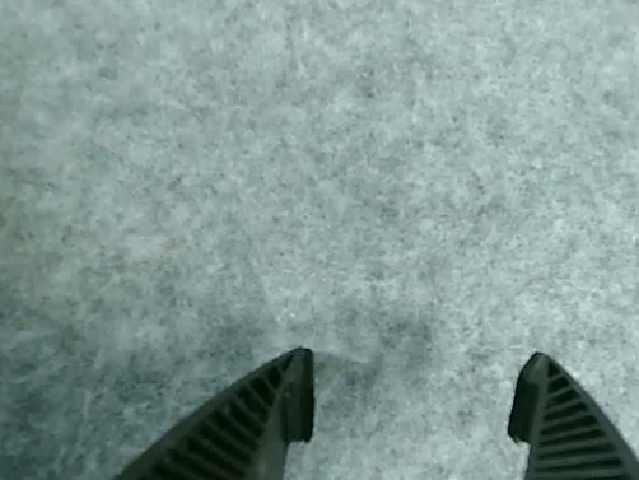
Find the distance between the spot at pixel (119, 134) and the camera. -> 0.146 m.
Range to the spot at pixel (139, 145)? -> 0.146 m.
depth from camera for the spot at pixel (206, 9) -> 0.160 m.
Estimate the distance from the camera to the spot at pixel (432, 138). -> 0.159 m.
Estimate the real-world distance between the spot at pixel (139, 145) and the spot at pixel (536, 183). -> 0.107 m.
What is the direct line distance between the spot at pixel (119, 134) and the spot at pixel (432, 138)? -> 0.082 m.
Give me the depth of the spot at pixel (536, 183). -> 0.159 m.
